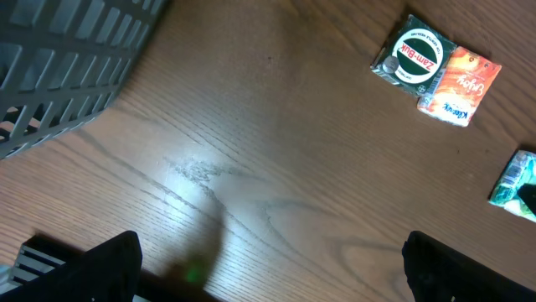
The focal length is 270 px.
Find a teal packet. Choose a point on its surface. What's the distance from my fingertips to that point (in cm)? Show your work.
Where the fingertips would meet: pixel (267, 248), depth ~ 9.5 cm
Teal packet: pixel (410, 62), depth ~ 28.9 cm
Ahead = object depth - fingertip depth = 28.9 - 9.5 = 19.4 cm
Right of the fingertips ~ 15.1 cm
Down from the fingertips ~ -12.9 cm
Distance = sqrt(ahead**2 + right**2 + down**2) = sqrt(19.4**2 + 15.1**2 + (-12.9)**2) = 27.8 cm
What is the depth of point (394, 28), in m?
0.303
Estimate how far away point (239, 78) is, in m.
0.310
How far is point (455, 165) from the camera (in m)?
0.342
